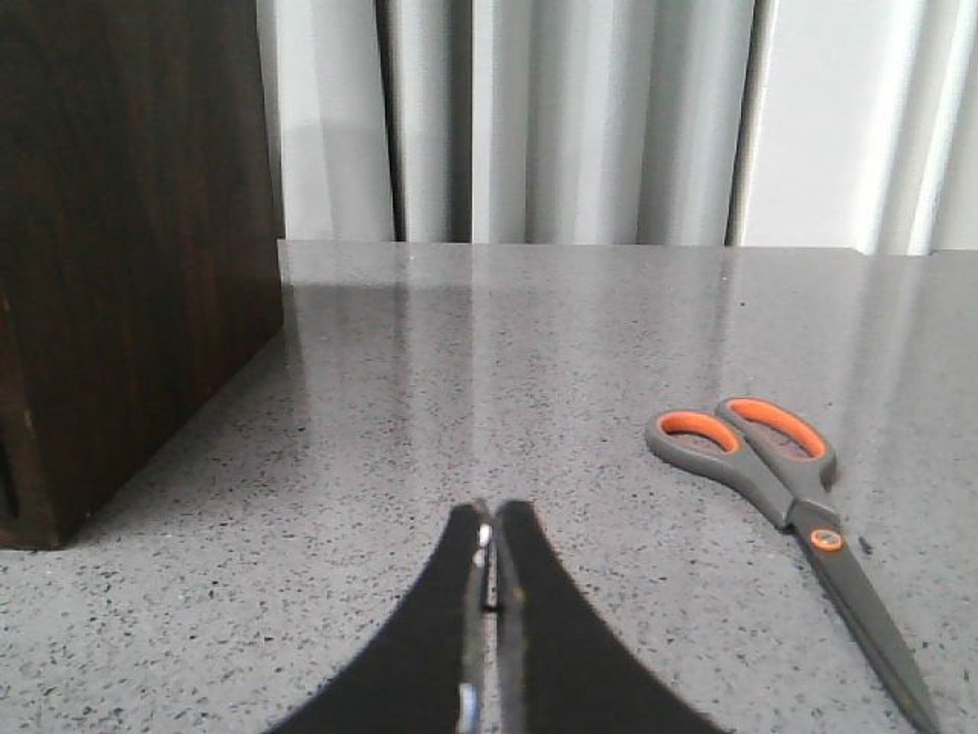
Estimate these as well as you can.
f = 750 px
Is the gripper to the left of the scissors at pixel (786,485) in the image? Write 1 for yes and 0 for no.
1

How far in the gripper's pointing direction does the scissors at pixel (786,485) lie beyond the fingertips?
6.6 in

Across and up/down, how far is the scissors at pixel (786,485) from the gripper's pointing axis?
right 4.8 in / down 3.5 in

